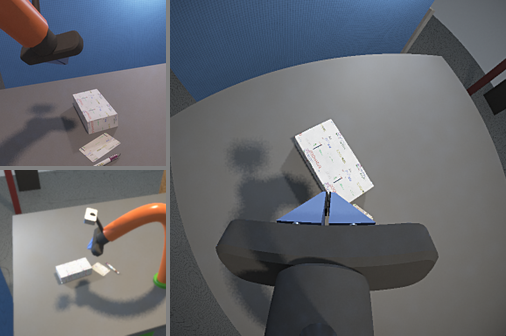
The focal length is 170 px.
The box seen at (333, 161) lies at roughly 32 centimetres from the camera.
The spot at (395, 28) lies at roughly 60 centimetres from the camera.
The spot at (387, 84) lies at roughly 44 centimetres from the camera.
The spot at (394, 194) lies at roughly 37 centimetres from the camera.
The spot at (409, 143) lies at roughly 41 centimetres from the camera.
